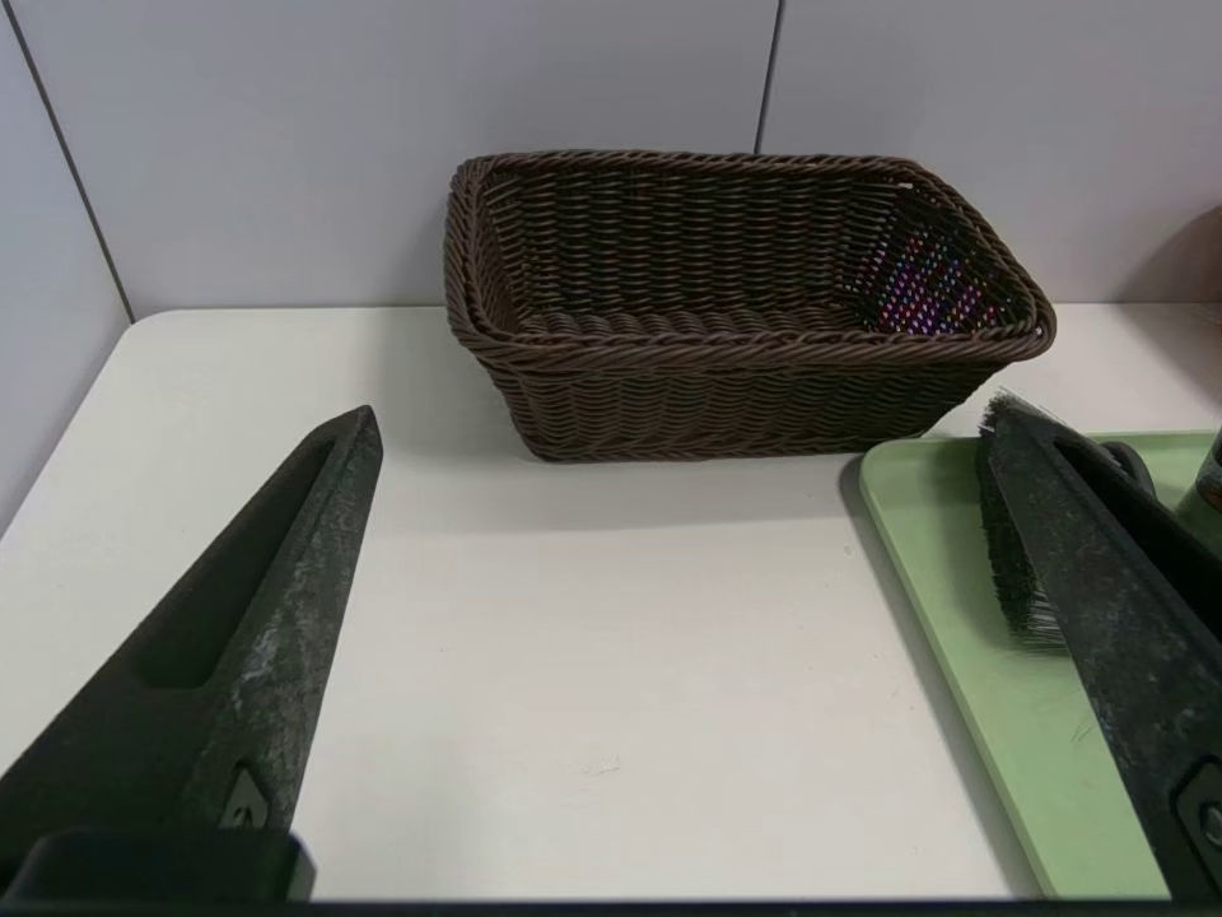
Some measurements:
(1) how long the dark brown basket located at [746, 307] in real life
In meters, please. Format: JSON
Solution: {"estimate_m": 0.296}
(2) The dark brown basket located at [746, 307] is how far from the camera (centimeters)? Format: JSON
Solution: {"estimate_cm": 55.5}
